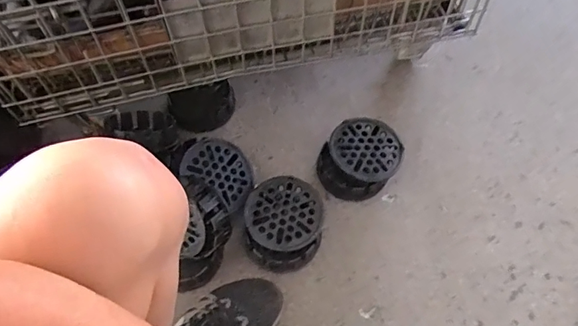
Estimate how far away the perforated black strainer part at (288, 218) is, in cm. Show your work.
Edge pixels: (281, 175), (281, 273)
Physical size ≈ 17.1 cm
Size in pixels = 273 − 175 = 98 px
Focal length ≈ 440 px
Depth = focal length × physical size ÷ size in pixels = 440 × 17.1 ÷ 98 = 76.8 cm
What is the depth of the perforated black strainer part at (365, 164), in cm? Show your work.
Edge pixels: (317, 159), (402, 159)
Physical size ≈ 16.0 cm
Size in pixels = 402 − 317 = 85 px
Depth = focal length × physical size ÷ size in pixels = 440 × 16.0 ÷ 85 = 82.8 cm
